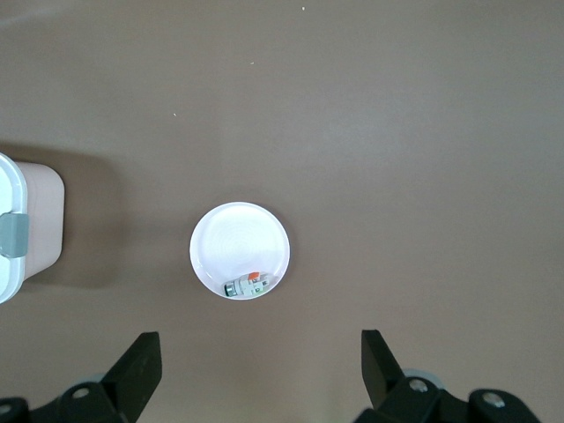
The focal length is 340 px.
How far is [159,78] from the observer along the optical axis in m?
0.610

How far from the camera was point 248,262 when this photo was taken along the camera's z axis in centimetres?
64.3

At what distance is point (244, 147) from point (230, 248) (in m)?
0.188

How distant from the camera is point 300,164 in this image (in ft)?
2.045

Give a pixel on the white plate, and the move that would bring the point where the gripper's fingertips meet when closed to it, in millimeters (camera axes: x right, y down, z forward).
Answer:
(221, 239), offset (-105, -11, 474)

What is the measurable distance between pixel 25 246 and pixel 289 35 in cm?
54.1

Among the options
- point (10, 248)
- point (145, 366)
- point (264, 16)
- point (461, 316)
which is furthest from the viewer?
point (461, 316)

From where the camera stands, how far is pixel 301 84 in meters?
0.606

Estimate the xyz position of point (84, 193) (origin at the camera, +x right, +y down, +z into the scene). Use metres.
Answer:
(-0.375, -0.037, 0.636)

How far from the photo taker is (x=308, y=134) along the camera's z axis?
0.617 metres

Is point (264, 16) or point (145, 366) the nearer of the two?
point (145, 366)

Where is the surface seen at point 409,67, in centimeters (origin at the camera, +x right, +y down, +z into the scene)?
(22.2, -25.8, 59.9)

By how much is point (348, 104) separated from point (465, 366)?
0.554m

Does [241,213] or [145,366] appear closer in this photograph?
[145,366]

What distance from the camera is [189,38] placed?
1.970 ft

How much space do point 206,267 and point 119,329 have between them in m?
0.220

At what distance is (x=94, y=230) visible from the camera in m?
0.644

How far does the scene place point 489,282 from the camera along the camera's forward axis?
643 millimetres
